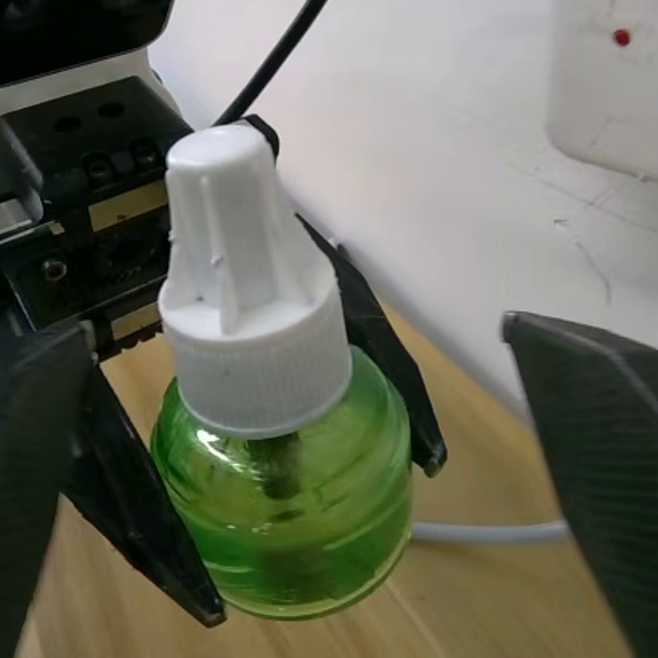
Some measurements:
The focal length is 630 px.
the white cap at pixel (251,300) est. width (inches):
0.9
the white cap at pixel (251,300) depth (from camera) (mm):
82
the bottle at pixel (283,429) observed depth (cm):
9.0
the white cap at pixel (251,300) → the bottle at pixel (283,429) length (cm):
2.1
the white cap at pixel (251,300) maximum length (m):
0.043
